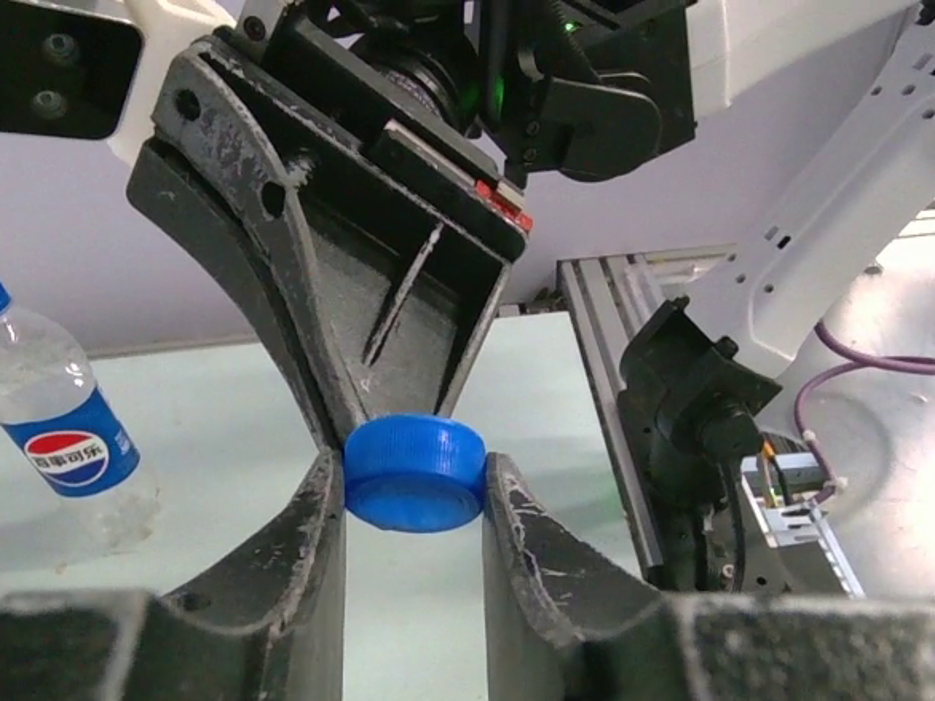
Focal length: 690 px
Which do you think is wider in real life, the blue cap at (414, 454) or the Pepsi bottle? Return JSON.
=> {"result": "Pepsi bottle"}
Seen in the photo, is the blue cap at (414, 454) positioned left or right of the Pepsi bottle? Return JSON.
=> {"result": "right"}
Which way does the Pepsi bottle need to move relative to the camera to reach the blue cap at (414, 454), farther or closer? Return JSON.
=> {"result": "closer"}
